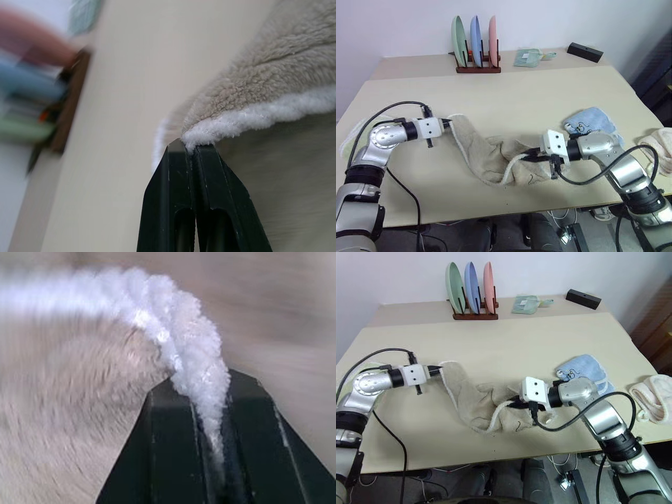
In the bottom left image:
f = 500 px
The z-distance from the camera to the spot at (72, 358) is 104 mm.
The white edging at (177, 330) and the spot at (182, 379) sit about 11 mm from each other.
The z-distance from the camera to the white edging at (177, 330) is 91 mm.
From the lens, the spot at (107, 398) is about 100 mm away.
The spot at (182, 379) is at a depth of 84 mm.
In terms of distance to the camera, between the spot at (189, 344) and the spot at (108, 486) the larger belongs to the spot at (189, 344).
